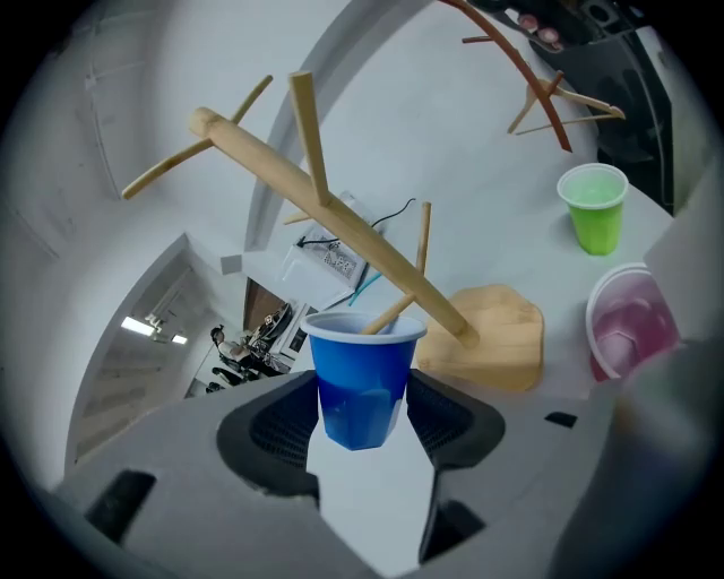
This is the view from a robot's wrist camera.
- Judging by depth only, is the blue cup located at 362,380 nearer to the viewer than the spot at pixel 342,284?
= Yep.
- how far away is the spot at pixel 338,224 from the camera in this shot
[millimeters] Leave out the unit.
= 102
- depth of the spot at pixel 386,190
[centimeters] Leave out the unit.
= 81.1
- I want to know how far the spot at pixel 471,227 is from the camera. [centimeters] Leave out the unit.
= 29.9
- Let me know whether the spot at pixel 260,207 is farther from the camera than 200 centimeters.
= Nope.
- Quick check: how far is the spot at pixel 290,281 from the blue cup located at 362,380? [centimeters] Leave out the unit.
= 61.9
